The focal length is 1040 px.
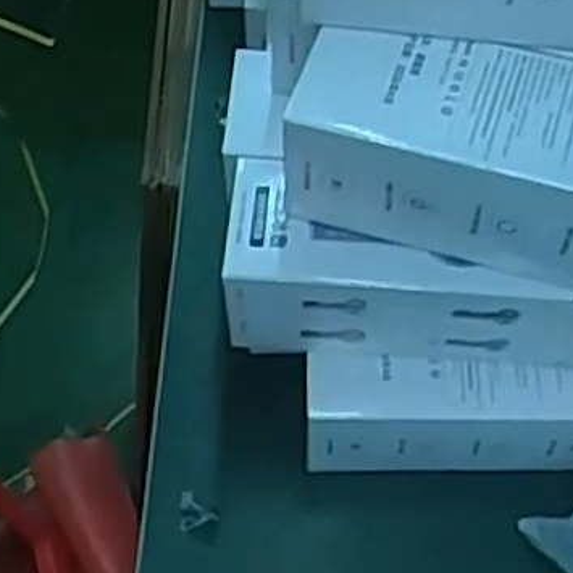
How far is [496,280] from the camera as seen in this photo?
0.477 metres

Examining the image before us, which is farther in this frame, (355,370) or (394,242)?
(355,370)

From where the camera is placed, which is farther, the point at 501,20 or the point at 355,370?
the point at 355,370

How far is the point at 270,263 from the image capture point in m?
0.487

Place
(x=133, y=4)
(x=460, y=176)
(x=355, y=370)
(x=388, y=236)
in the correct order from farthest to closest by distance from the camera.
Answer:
(x=133, y=4)
(x=355, y=370)
(x=388, y=236)
(x=460, y=176)

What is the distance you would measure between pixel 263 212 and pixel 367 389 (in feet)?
0.350

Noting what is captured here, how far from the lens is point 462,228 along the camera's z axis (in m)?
0.462

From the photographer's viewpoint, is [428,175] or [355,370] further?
[355,370]

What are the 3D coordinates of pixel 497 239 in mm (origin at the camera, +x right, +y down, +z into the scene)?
(93, -21, 460)

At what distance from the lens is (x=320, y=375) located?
535 millimetres

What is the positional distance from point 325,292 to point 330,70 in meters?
0.102

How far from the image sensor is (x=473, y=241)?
1.530 ft

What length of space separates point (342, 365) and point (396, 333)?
36 mm

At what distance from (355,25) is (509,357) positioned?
7.29 inches

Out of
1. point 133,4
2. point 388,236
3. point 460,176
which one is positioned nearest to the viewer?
point 460,176

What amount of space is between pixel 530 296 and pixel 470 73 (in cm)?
10.4

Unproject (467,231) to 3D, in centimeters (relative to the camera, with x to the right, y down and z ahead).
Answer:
(8.0, -2.4, 46.2)

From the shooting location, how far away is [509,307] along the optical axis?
1.584 feet

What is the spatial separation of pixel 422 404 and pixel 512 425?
0.151 feet

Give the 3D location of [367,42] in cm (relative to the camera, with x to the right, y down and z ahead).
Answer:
(3.6, -10.8, 46.5)

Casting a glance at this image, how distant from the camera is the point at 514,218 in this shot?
1.461ft

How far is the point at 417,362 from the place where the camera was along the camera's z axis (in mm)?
535

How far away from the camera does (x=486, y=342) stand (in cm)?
51.8
